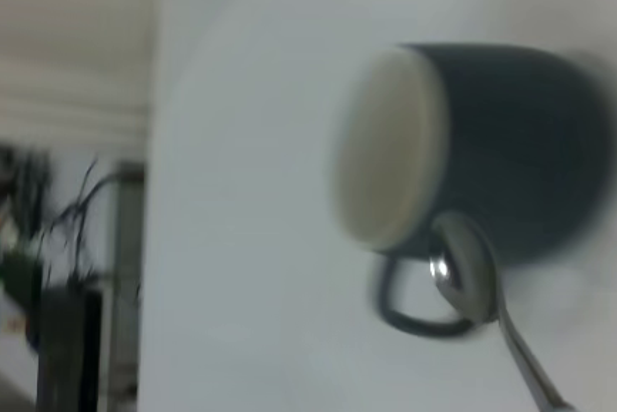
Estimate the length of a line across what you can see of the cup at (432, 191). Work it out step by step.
True size ≈ 10.6 cm
Edges: (334, 191), (606, 191)
Apparent size = 606 - 334 = 272 px
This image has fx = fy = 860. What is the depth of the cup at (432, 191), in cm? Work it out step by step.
Depth = focal length * true size / apparent size = 860 * 10.6 / 272 = 33.5 cm
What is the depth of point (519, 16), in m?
0.399
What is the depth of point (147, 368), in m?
0.878
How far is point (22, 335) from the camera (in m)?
2.001
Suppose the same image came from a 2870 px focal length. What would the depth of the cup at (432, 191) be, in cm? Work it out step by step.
Depth = focal length * true size / apparent size = 2870 * 10.6 / 272 = 111.8 cm
